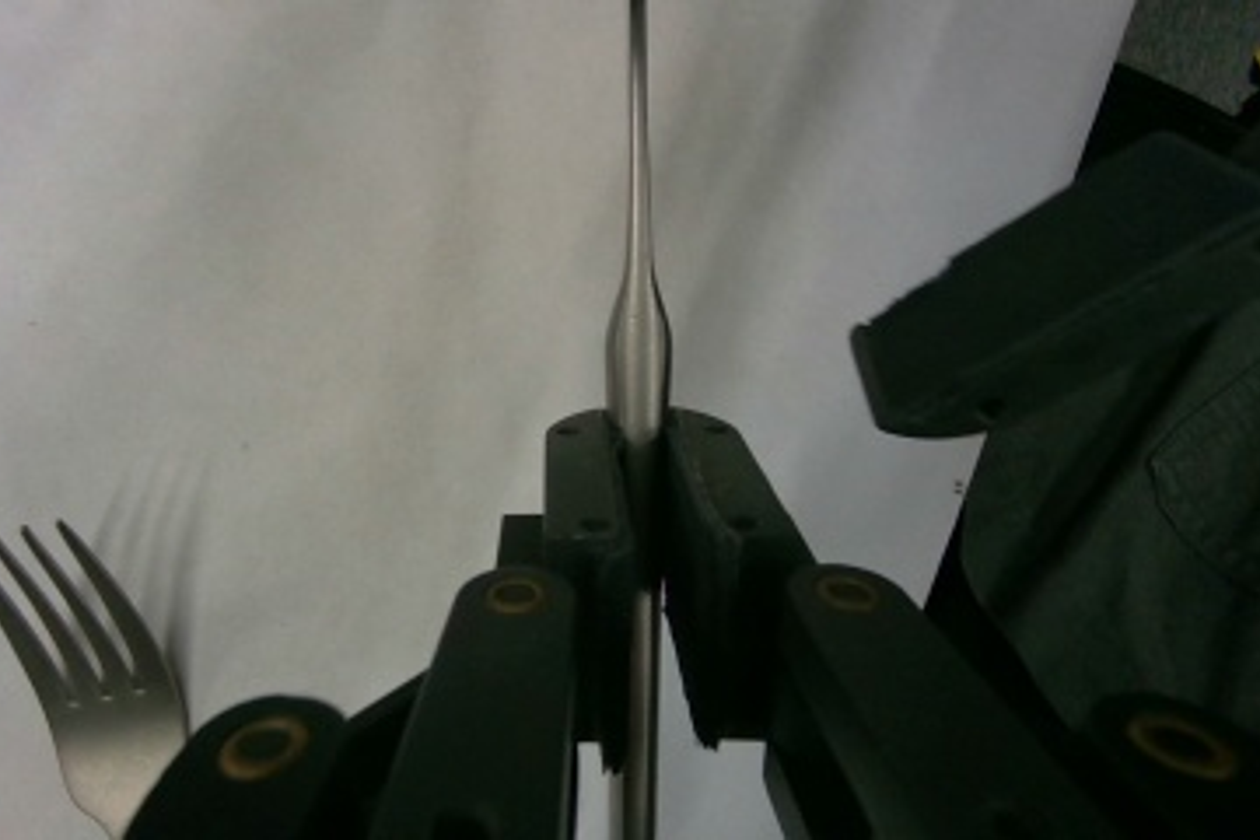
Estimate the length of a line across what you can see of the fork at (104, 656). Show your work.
Physical size ≈ 2.3 cm
Edges: (36, 688), (150, 635)
Size in pixels = sqrt((150 - 36)^2 + (688 - 635)^2) = 126 px
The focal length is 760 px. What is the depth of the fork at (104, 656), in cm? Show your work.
Distance = focal length * physical size / size in pixels = 760 * 2.3 / 126 = 13.9 cm
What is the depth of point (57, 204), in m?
0.15
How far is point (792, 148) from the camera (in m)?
0.17
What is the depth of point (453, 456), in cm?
15.5
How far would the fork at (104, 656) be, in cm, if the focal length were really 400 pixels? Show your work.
Distance = focal length * physical size / size in pixels = 400 * 2.3 / 126 = 7.3 cm
